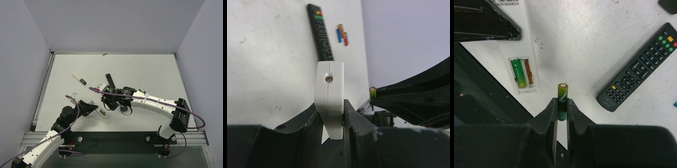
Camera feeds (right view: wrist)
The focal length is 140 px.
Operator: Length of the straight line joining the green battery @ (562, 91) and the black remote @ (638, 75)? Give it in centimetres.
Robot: About 18.5 centimetres apart.
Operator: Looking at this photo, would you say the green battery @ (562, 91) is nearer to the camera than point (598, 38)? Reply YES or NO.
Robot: YES
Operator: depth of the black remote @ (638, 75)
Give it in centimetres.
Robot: Depth: 25.4 centimetres.
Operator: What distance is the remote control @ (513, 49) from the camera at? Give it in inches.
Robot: Maybe 5.8 inches.
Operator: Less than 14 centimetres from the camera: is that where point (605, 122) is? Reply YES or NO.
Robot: NO
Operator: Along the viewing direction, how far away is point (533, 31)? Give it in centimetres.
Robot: Estimated at 24.8 centimetres.
